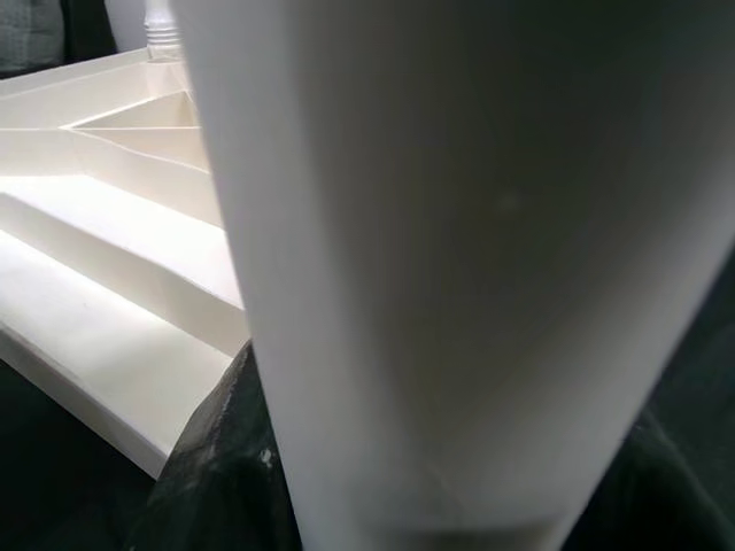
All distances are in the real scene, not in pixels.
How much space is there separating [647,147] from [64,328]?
0.223 m

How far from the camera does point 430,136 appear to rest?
0.045m

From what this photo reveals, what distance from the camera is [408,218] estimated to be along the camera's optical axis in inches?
1.91

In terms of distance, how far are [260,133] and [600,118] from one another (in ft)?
0.116

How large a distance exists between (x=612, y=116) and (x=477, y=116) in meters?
0.013

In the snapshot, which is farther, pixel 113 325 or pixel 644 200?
pixel 113 325

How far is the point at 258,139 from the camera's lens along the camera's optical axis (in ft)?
0.172

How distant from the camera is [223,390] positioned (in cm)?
6.6

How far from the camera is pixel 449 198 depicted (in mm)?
47

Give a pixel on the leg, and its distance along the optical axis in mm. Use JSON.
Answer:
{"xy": [459, 230], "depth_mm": 48}

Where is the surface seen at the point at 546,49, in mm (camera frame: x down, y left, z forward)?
(-20, -16, 41)

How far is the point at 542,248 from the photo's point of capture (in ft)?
0.162

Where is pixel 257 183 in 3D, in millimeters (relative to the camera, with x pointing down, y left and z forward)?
(-10, 13, 55)

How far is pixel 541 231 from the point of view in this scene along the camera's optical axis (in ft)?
0.159

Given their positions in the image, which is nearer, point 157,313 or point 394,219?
point 394,219

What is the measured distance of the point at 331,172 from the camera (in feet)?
0.162

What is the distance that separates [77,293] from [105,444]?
3.48 inches
